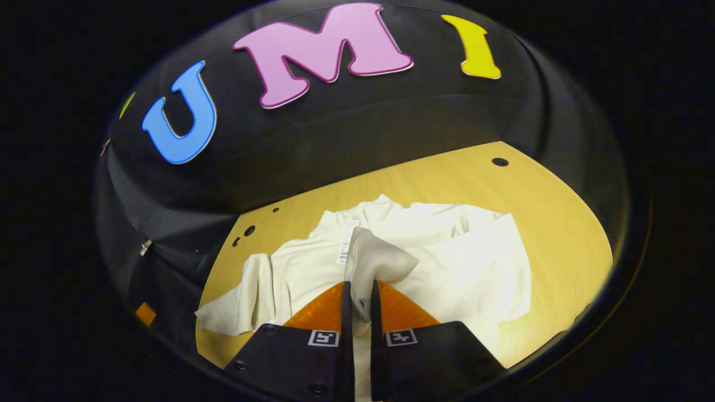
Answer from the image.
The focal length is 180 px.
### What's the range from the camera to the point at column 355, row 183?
55.4 centimetres.

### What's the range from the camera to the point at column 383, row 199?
43.8 centimetres.

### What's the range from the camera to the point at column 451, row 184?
41.1 centimetres.

